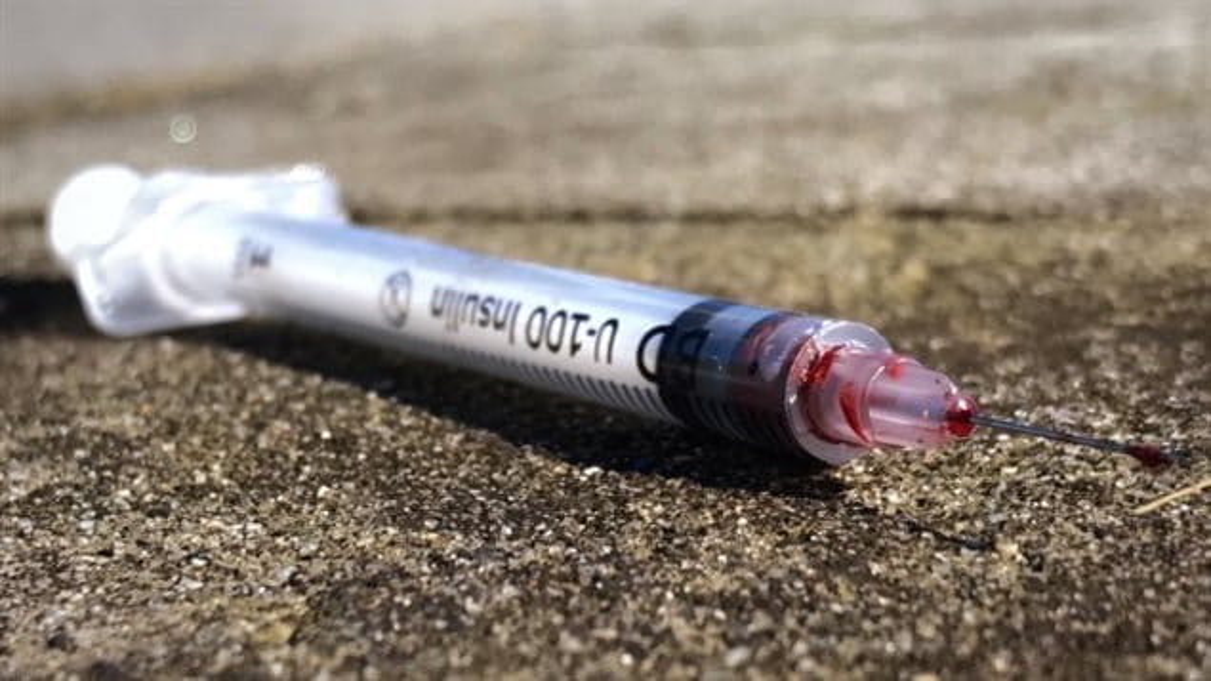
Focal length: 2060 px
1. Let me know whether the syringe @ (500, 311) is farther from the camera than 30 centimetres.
nope
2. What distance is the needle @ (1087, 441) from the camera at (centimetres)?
I'd say 12.6 centimetres.
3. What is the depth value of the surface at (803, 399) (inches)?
Looks like 5.4 inches.
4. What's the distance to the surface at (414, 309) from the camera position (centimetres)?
About 16.4 centimetres from the camera.
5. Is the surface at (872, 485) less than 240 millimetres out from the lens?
yep
